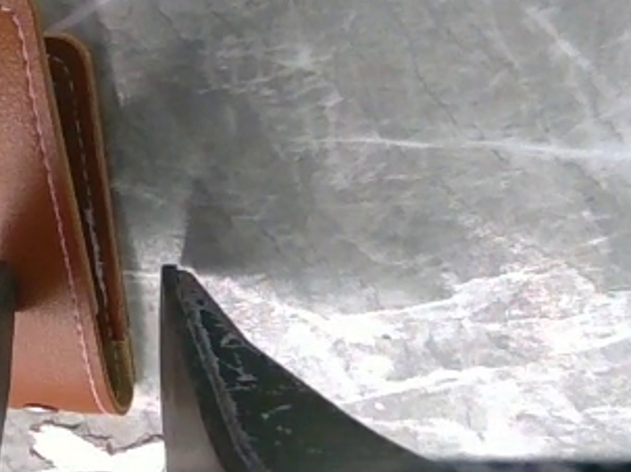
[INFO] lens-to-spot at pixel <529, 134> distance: 140 mm
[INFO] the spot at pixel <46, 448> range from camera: 181 mm
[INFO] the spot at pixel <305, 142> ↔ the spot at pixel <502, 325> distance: 44 mm
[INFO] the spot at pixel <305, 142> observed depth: 144 mm
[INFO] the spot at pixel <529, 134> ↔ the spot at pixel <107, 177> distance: 65 mm
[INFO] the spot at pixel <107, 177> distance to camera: 145 mm
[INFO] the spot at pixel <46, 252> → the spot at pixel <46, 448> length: 58 mm
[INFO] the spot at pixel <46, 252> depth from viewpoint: 141 mm
